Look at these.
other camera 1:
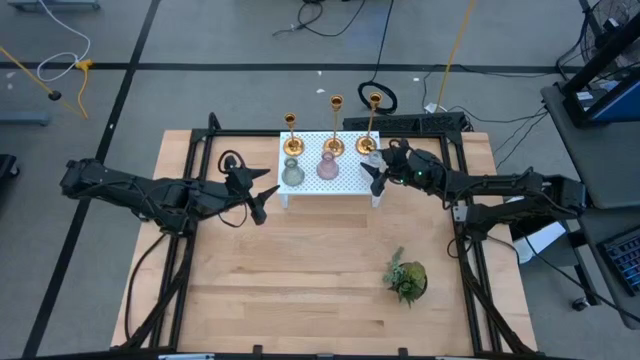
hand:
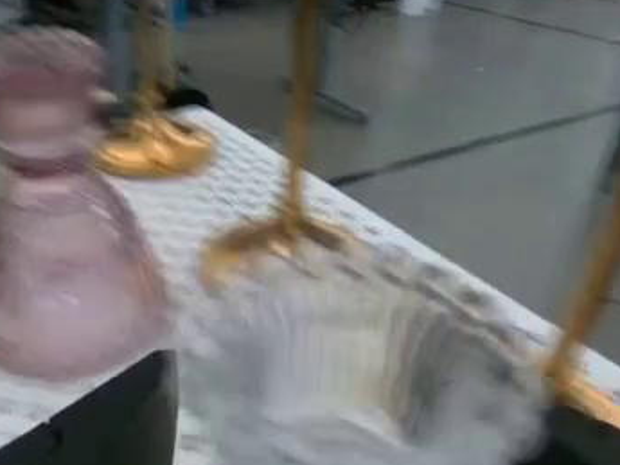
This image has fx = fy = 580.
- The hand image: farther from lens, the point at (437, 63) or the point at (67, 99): the point at (437, 63)
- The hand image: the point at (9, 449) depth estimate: 6 cm
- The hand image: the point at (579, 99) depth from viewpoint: 350 cm
